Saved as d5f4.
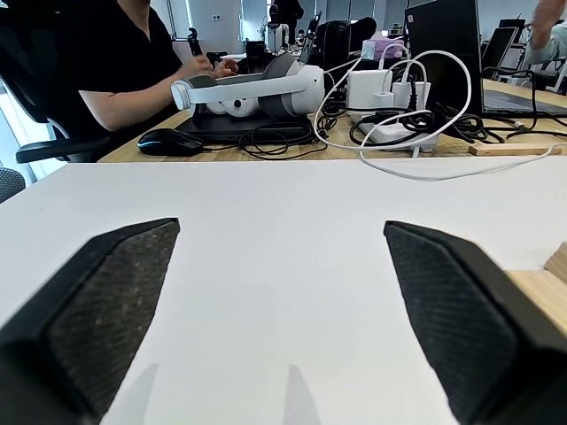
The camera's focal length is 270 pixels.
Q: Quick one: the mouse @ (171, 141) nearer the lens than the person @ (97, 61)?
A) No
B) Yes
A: B
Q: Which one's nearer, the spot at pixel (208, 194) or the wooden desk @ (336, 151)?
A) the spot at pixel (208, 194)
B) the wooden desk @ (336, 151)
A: A
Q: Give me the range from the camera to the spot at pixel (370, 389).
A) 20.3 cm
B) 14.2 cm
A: B
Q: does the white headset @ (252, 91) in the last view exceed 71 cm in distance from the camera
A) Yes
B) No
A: B
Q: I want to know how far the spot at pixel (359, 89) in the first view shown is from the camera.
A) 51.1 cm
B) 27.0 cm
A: A
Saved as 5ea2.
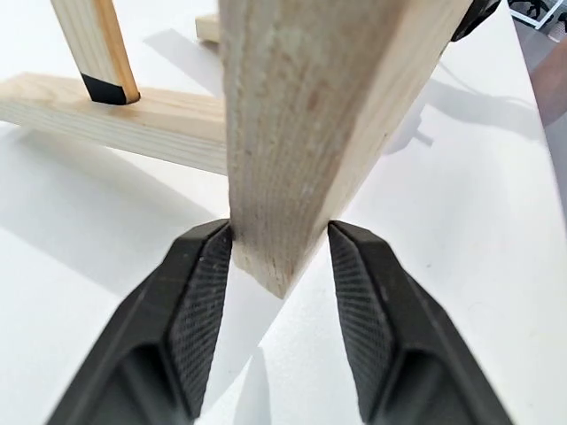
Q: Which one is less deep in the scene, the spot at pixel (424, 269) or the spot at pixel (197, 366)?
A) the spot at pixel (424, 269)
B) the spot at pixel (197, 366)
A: B
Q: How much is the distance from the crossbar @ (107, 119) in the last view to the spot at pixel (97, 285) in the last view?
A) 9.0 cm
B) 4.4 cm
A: A
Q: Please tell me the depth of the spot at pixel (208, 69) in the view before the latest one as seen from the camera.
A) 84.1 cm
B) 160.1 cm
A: A
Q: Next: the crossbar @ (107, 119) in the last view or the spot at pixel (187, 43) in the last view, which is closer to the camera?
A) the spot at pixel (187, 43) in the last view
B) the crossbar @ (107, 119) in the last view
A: B
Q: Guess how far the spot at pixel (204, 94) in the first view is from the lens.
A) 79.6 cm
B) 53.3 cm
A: B
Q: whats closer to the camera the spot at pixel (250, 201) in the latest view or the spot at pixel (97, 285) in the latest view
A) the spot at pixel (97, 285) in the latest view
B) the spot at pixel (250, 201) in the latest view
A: B
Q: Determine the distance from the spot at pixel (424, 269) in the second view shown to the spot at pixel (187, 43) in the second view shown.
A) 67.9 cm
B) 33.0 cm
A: B
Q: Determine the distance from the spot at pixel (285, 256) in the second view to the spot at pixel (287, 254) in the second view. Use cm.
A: 0.2 cm
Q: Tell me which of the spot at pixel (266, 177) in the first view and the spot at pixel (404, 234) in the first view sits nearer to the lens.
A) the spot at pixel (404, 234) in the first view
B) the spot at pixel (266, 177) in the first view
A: A
